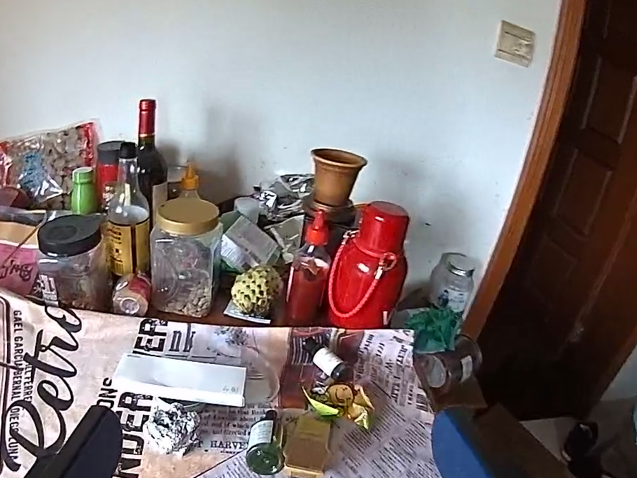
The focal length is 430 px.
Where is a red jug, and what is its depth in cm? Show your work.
Pixel: (371, 269)
Edges: (355, 329), (385, 202)
Size in pixels = √((385 − 355)² + (329 − 202)²) = 130 px
Real size ≈ 18.0 cm
Distance = focal length × real size ÷ size in pixels = 430 × 18.0 ÷ 130 = 59.5 cm
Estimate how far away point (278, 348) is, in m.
0.600
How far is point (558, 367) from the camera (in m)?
1.576
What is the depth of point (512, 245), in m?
0.947
